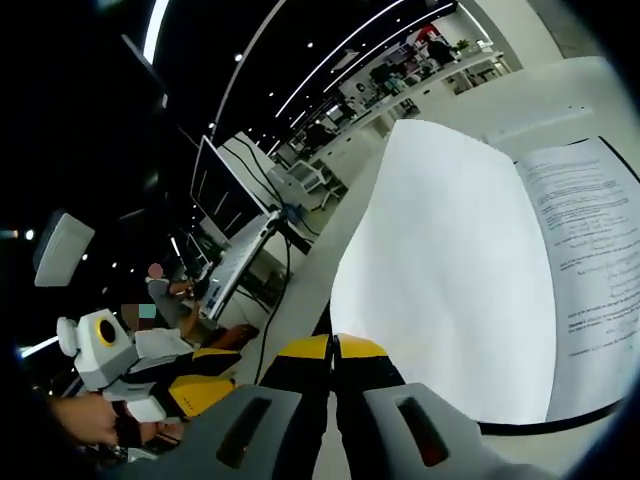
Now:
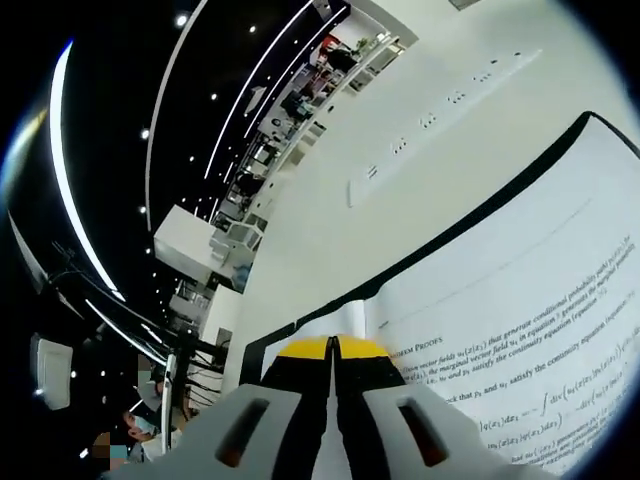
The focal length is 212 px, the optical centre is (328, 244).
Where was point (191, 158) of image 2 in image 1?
[271, 94]
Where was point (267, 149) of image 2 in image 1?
[343, 109]
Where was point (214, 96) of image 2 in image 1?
[310, 44]
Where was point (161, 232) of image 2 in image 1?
[221, 151]
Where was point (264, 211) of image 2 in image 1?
[334, 161]
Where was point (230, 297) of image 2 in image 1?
hidden
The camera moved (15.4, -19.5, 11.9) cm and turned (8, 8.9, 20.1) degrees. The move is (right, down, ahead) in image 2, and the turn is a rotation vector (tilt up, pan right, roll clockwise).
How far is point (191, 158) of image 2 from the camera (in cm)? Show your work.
In image 1: (271, 94)
Lens distortion: too large to triangulate
Depth ≈ 364.9 cm
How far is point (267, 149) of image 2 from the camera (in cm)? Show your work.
In image 1: (343, 109)
Lens distortion: too large to triangulate
Depth ≈ 494.7 cm
